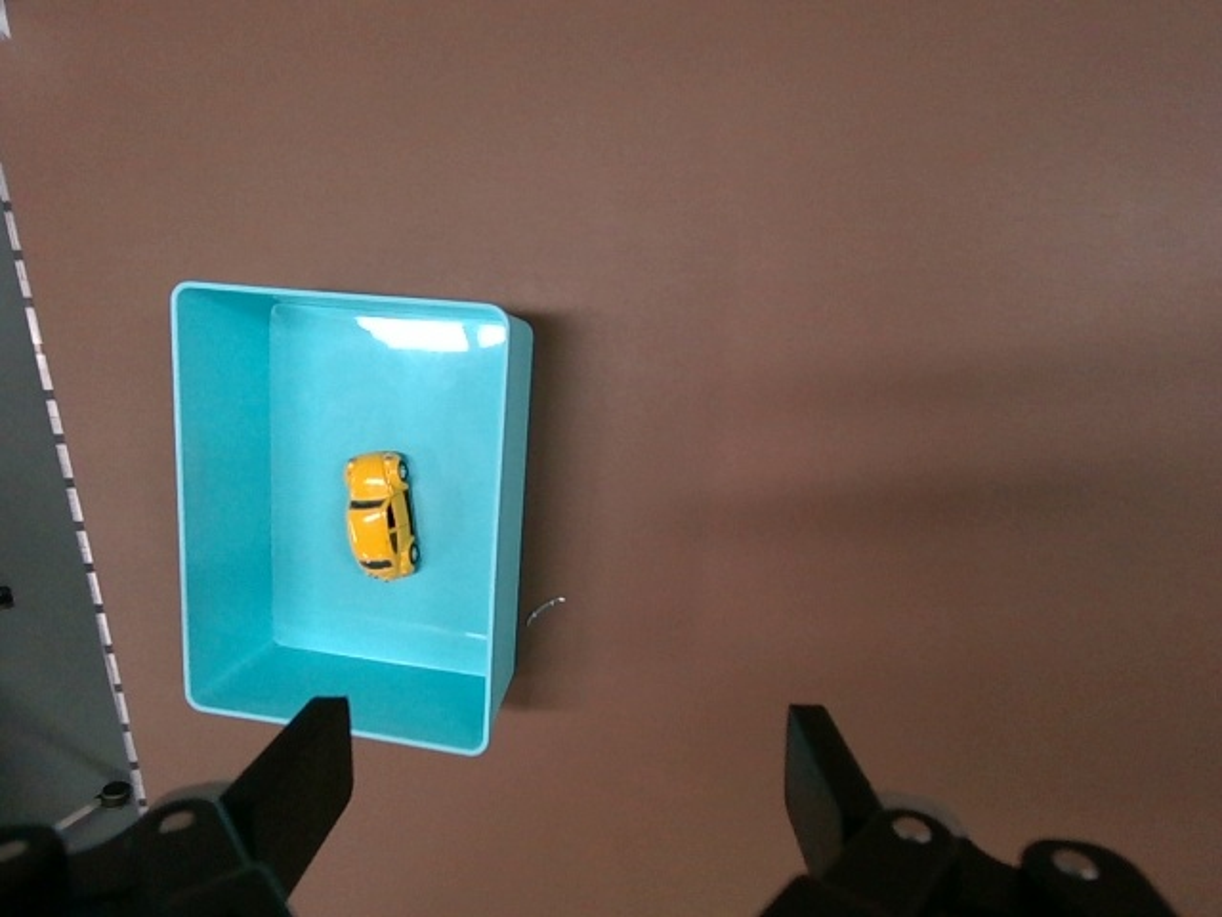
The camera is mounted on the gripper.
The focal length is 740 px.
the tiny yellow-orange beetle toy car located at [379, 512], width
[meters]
Approximately 0.049 m
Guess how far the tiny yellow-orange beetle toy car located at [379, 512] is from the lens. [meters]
Approximately 0.587 m
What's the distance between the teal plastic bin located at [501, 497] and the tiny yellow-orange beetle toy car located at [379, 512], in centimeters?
Approximately 12.7 cm
